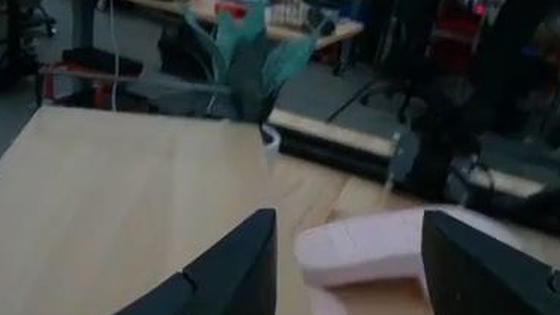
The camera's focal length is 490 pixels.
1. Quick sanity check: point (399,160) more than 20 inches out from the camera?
Yes.
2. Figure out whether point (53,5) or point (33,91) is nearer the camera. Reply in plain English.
Point (33,91), by the look of it.
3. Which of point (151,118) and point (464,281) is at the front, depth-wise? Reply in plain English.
Looks like point (464,281).
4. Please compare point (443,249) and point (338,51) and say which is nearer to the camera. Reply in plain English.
That's point (443,249).
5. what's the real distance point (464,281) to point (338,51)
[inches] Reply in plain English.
Roughly 173.0 inches in a straight line.
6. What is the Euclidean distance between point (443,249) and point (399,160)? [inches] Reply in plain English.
26.9 inches
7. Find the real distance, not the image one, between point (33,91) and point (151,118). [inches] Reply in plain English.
Close to 117.1 inches.
